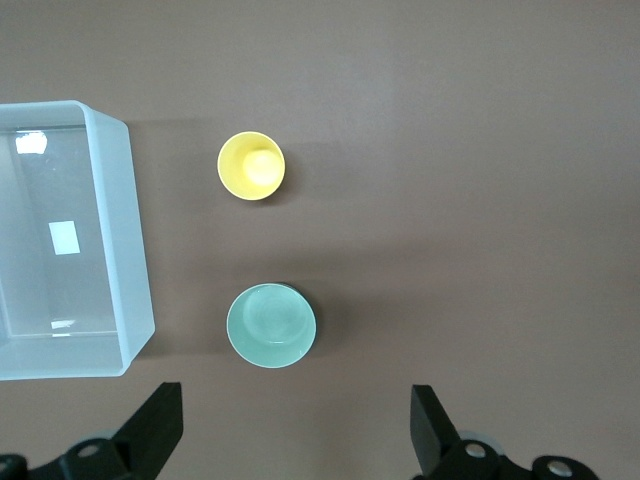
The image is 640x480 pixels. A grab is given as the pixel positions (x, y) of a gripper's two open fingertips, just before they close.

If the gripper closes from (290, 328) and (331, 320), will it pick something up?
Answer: Yes

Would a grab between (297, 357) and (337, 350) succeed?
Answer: No

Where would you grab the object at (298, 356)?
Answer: [[295, 330], [320, 338]]

